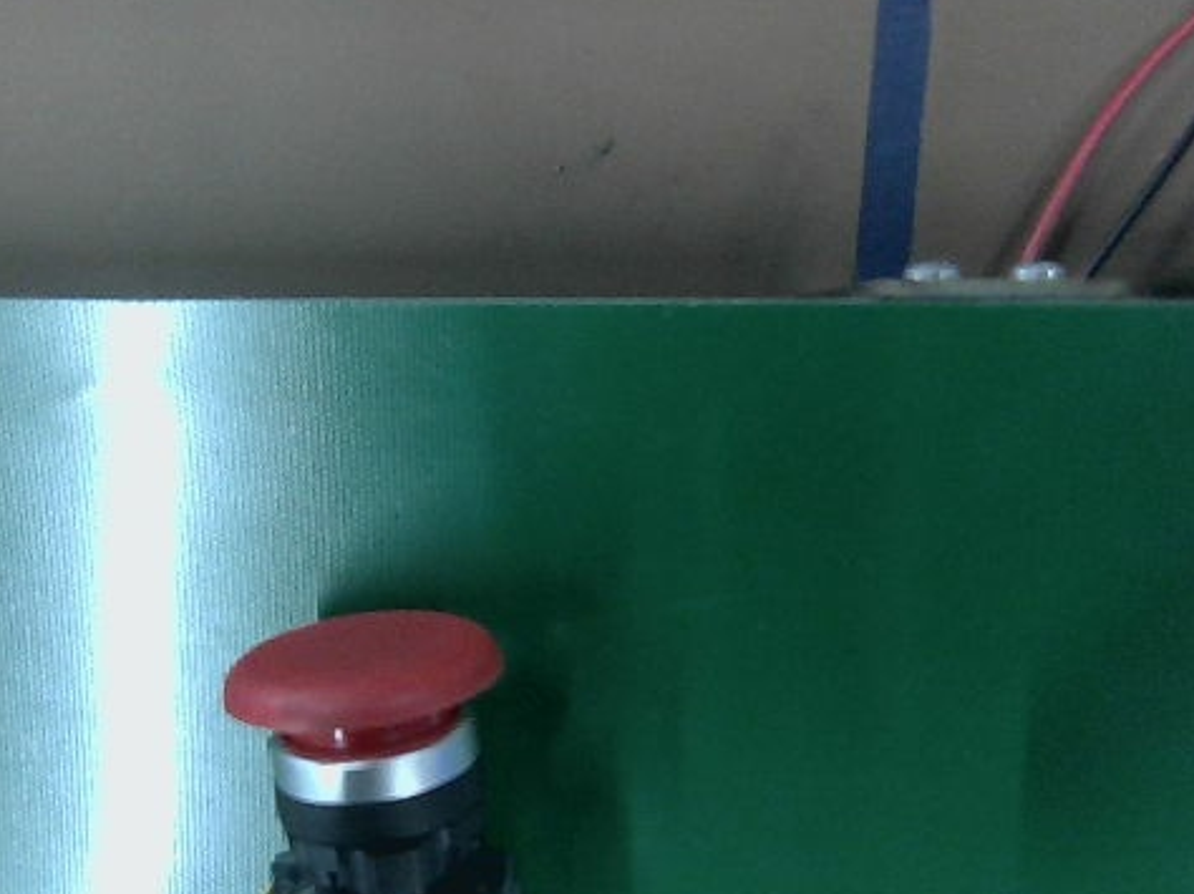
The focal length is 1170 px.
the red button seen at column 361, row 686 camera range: 15 centimeters
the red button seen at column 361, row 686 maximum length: 4 centimeters
